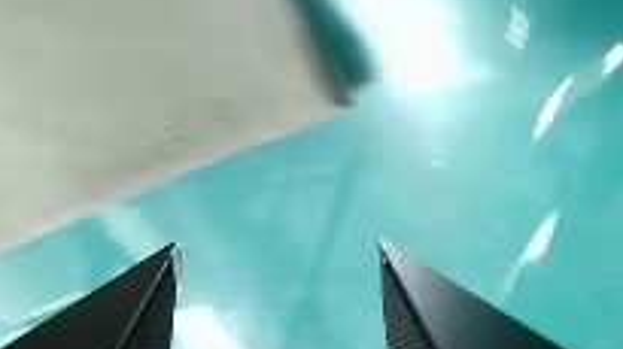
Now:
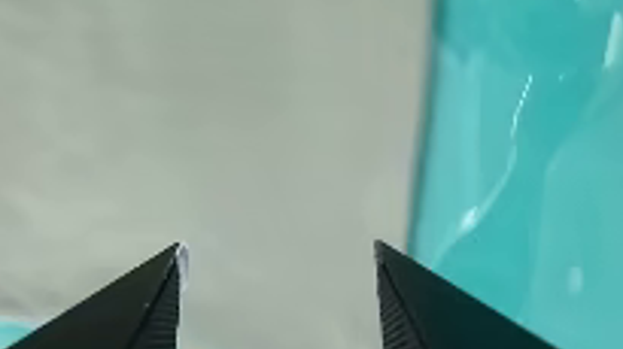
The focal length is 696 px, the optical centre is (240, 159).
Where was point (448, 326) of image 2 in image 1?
on the gripper
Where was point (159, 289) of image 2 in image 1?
on the gripper
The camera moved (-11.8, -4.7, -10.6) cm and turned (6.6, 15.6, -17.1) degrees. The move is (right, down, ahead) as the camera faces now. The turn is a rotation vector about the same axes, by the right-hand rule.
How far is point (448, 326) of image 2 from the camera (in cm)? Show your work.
In image 1: it moves with the camera, so can't triangulate
Estimated depth ≈ 12.3 cm
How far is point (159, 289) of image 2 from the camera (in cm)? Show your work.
In image 1: it moves with the camera, so can't triangulate
Estimated depth ≈ 13.9 cm
